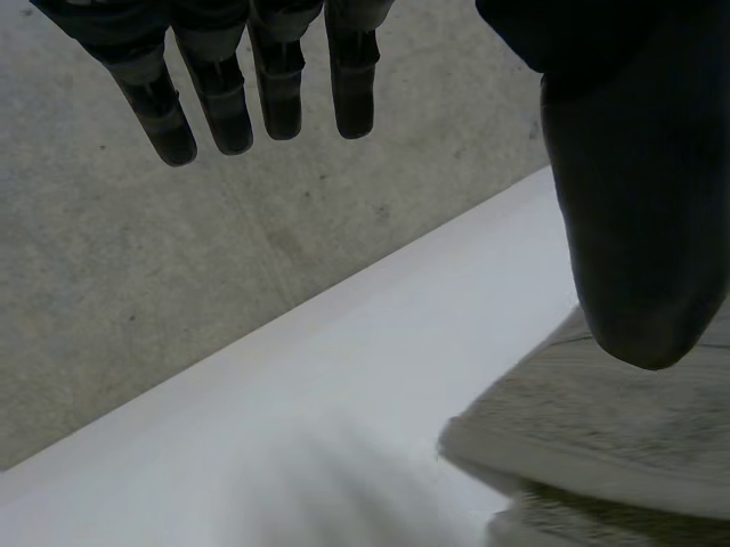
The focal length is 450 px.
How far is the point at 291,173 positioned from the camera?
2.298 feet

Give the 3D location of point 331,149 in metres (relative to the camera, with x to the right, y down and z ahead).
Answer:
(-0.057, -0.208, 0.729)

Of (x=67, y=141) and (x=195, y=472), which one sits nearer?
(x=195, y=472)

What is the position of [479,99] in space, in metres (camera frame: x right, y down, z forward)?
(0.221, -0.346, 0.868)

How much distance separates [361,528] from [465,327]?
0.682ft

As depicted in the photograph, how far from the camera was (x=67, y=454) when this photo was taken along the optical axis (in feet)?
1.675

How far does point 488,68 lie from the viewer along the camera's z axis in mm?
875

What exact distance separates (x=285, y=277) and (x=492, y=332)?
407 millimetres

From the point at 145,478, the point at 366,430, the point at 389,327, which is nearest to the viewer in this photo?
the point at 366,430

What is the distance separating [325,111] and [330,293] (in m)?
0.295

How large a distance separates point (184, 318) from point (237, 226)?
0.154m

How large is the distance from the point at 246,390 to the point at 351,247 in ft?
1.155

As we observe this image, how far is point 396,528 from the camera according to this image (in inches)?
8.78

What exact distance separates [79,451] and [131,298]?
199mm

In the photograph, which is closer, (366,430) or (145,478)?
(366,430)

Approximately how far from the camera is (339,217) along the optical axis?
2.432ft

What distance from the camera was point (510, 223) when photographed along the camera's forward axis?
0.650m

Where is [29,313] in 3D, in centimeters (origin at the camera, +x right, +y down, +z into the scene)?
(-42.0, 4.6, 55.3)

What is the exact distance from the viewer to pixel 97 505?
0.361 m

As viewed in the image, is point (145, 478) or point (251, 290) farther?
point (251, 290)

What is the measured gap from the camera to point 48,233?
558 millimetres

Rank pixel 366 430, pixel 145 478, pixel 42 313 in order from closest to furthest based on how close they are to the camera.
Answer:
pixel 366 430 < pixel 145 478 < pixel 42 313

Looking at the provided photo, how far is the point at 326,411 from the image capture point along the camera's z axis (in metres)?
0.356
